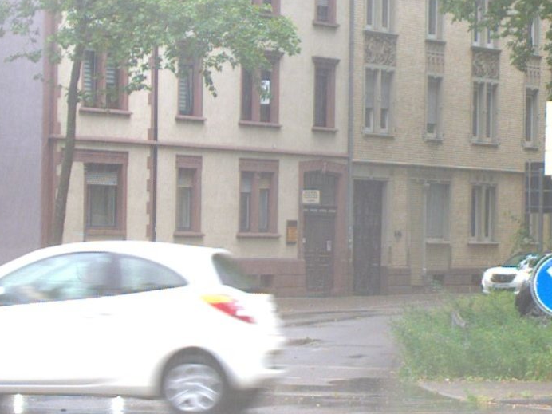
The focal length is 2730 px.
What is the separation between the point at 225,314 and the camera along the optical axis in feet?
74.2

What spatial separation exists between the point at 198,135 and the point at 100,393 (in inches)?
2190

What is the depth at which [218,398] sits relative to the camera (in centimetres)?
2270

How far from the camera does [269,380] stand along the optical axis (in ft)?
73.8

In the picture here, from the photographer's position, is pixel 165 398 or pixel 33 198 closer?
pixel 165 398

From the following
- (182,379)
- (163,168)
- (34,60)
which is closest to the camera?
(182,379)

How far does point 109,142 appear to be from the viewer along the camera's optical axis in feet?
244

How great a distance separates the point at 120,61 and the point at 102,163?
10.0ft

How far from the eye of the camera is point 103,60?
67.0 meters

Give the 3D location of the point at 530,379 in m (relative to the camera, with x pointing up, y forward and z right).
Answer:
(-2.01, 32.13, 3.00)

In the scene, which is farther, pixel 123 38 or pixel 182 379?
pixel 123 38

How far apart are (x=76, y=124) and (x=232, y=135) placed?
7957 millimetres

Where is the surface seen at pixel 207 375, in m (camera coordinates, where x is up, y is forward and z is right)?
(-1.39, 22.64, -0.57)

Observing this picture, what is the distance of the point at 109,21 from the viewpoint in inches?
2637

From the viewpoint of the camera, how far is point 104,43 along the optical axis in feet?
219

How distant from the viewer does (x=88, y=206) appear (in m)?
67.6

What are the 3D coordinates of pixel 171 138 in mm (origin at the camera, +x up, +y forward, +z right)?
(1924, 76921, -2953)

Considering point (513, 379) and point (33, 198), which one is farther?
point (33, 198)

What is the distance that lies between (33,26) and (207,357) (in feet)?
163

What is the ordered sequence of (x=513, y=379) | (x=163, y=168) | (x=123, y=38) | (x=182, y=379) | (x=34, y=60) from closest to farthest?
(x=182, y=379) → (x=513, y=379) → (x=123, y=38) → (x=34, y=60) → (x=163, y=168)

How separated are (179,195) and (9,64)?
8687 millimetres

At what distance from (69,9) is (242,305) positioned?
51.0 metres

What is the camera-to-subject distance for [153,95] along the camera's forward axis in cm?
7623
